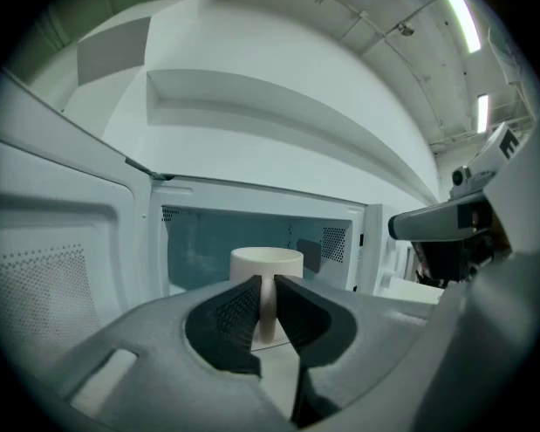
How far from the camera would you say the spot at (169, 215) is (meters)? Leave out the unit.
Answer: 0.141
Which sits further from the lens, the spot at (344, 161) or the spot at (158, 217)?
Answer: spot at (344, 161)
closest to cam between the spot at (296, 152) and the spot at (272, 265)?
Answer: spot at (272, 265)
